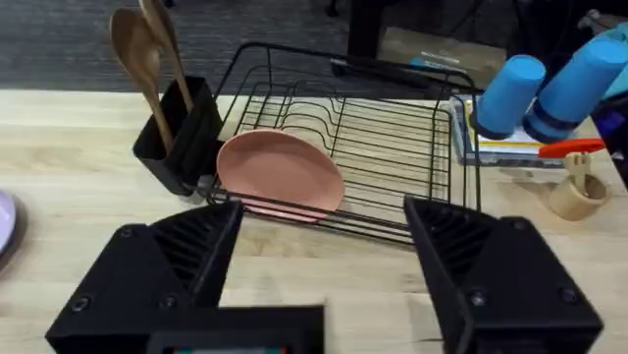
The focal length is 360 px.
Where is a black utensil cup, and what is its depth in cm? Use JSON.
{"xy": [178, 167], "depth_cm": 47.8}
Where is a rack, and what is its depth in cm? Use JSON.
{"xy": [391, 147], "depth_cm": 62.5}
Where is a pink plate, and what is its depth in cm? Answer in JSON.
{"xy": [273, 167], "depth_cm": 49.0}
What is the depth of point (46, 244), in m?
0.527
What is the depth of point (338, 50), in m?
2.083
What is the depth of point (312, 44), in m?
2.114
